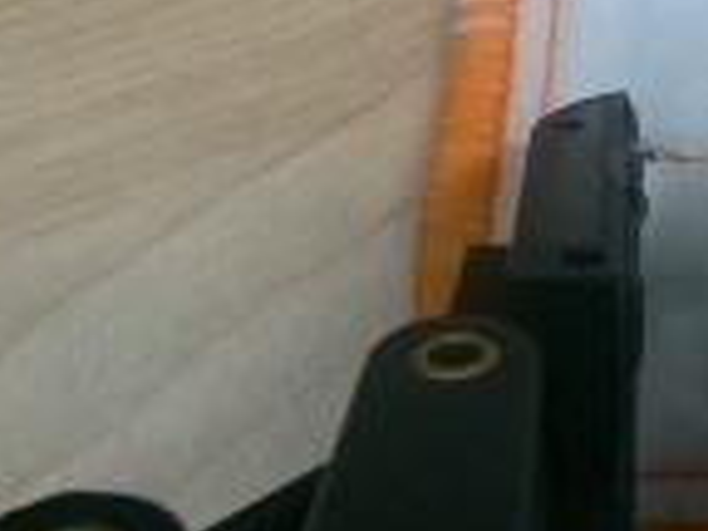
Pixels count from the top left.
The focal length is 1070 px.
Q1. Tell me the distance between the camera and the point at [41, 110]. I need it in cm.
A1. around 12.9 centimetres

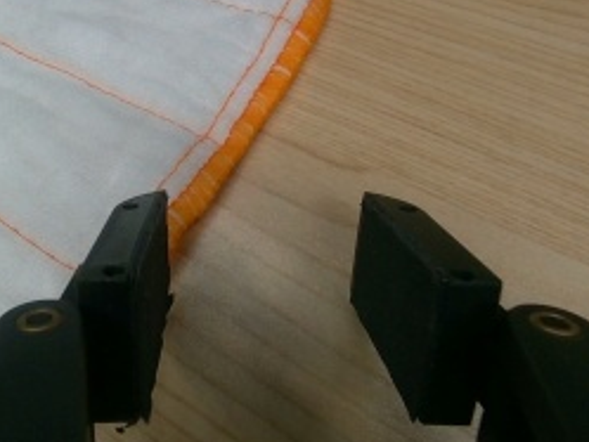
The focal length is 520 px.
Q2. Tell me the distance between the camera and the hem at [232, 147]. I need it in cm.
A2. around 13.2 centimetres

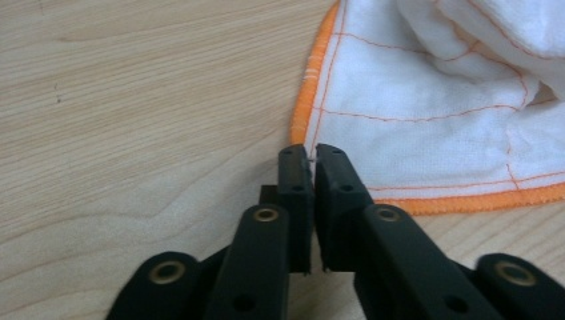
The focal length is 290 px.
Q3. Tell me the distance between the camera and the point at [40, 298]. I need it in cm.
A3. around 9.4 centimetres

